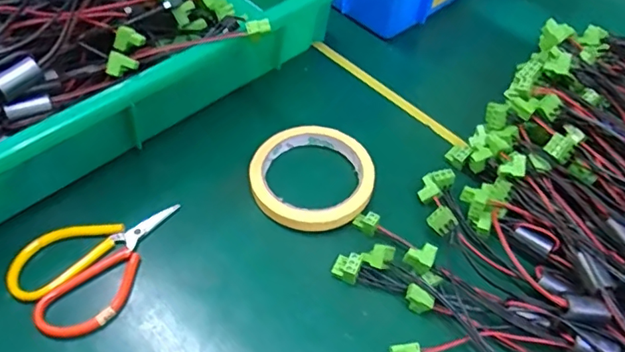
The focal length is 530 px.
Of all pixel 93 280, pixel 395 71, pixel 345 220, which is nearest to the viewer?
pixel 93 280

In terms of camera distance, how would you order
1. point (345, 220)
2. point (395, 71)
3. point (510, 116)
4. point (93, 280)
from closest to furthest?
1. point (93, 280)
2. point (345, 220)
3. point (510, 116)
4. point (395, 71)

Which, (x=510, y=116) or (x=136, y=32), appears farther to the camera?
(x=510, y=116)

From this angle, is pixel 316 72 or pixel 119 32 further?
pixel 316 72

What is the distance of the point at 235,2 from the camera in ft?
1.506

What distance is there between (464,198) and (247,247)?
16.5 cm

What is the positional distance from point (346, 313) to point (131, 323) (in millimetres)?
140

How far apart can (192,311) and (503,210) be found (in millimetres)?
237

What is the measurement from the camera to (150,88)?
37.5 cm

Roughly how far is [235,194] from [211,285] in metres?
0.076

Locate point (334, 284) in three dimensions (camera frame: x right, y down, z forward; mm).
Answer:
(15, 76, 371)

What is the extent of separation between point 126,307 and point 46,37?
0.187 meters

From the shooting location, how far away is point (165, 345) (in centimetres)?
33.3

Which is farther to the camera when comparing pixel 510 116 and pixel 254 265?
pixel 510 116

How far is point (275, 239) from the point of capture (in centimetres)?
39.0

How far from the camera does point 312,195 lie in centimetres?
43.1

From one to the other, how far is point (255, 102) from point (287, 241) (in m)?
0.143

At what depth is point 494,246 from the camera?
0.389m

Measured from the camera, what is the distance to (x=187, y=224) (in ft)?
1.278

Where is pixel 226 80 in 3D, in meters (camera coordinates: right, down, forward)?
(-0.073, -0.081, 0.451)

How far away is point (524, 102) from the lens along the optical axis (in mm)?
419

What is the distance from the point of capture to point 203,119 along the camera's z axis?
45.2 centimetres

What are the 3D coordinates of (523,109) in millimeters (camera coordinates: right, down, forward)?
(167, -53, 420)
